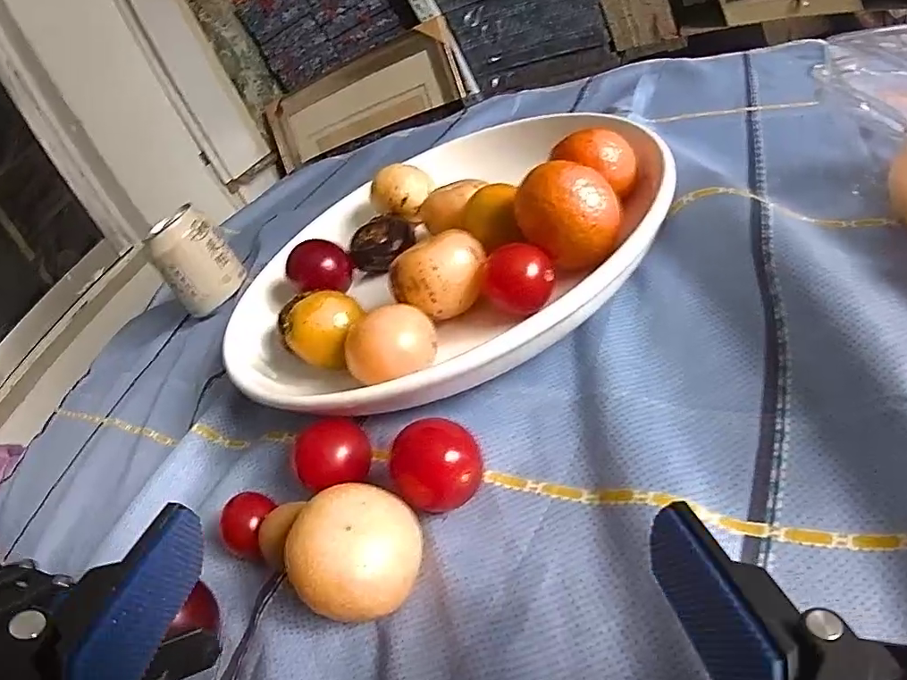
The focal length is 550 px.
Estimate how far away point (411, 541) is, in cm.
16.0
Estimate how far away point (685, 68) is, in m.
0.41
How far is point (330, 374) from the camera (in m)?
0.27
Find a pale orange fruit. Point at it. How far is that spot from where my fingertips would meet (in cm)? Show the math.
Where the fingertips would meet: at (430, 508), depth: about 12.9 cm
Pale orange fruit: at (354, 552), depth: about 15.2 cm
Ahead = object depth - fingertip depth = 15.2 - 12.9 = 2.3 cm
Right of the fingertips: about -2.2 cm
Down from the fingertips: about 2.0 cm
Total distance = sqrt(ahead^2 + right^2 + down^2) = sqrt(2.3^2 + (-2.2)^2 + 2.0^2) = 3.8 cm
